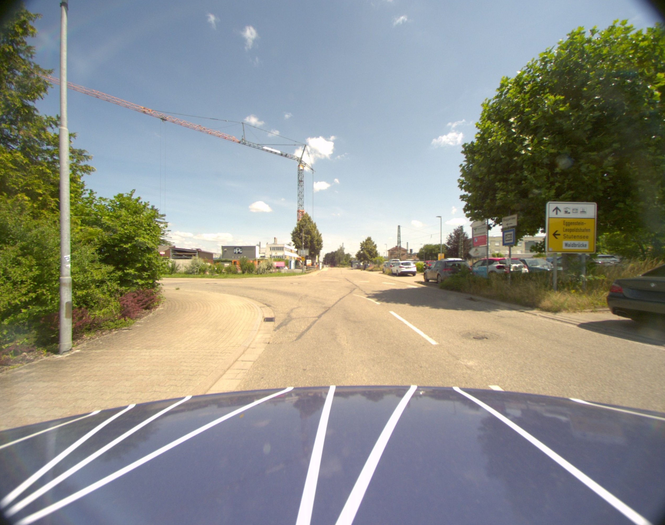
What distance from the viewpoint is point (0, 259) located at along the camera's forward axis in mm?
4291

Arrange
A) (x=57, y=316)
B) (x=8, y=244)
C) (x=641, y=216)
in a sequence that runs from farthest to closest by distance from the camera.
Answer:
(x=641, y=216) > (x=8, y=244) > (x=57, y=316)

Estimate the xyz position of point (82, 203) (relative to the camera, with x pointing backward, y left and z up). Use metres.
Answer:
(-7.86, 8.13, 1.90)

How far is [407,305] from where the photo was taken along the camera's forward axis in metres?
8.93

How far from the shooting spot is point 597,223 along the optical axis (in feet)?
27.8

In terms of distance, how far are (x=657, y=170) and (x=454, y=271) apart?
23.8 feet

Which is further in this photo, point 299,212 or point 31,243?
point 299,212

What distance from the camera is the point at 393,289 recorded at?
13935 mm

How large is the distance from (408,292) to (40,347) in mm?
12174

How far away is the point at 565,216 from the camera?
7039 mm

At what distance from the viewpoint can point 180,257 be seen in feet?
180

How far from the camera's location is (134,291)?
6.99m

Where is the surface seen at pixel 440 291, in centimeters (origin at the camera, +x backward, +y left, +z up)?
(-1229, -558, -147)

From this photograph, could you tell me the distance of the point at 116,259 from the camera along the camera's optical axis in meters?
7.19

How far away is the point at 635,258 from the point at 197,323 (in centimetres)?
1687

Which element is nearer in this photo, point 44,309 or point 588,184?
point 44,309

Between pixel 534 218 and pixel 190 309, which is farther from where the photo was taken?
pixel 534 218

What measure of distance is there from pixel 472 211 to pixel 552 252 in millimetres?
3368

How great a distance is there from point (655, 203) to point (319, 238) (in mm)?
41713

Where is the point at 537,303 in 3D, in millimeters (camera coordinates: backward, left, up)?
(-7103, -6106, -1214)

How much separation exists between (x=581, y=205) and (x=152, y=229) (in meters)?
14.9

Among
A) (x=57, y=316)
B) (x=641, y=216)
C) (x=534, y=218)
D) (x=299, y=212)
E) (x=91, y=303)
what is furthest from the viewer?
(x=299, y=212)

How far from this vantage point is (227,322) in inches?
261
